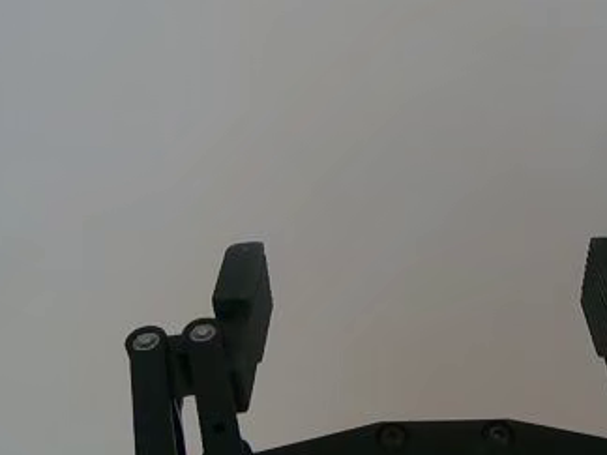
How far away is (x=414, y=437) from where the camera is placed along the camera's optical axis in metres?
0.121

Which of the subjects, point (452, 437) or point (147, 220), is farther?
point (147, 220)

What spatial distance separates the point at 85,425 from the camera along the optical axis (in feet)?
1.648

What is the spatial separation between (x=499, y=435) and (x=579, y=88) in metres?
0.317

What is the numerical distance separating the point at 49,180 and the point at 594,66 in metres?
0.319

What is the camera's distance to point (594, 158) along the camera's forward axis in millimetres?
401

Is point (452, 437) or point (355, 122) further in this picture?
point (355, 122)

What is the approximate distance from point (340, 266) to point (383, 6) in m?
0.152

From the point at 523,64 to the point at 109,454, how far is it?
0.360 meters

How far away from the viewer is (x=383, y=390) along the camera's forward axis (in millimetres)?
461

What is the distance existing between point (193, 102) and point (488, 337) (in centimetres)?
22.1

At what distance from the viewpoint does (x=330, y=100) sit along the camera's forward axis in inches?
16.22

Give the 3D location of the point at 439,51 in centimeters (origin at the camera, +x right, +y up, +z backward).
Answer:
(7.5, 9.7, -39.6)

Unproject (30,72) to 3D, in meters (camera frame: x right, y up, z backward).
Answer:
(-0.151, 0.088, -0.433)

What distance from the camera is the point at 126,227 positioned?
0.454m

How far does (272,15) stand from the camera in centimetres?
40.4

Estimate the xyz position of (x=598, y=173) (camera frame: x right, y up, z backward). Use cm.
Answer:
(16.9, 3.1, -40.3)

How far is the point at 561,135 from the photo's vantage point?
1.311 feet

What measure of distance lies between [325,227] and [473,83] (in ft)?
0.389

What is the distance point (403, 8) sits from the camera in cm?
39.2
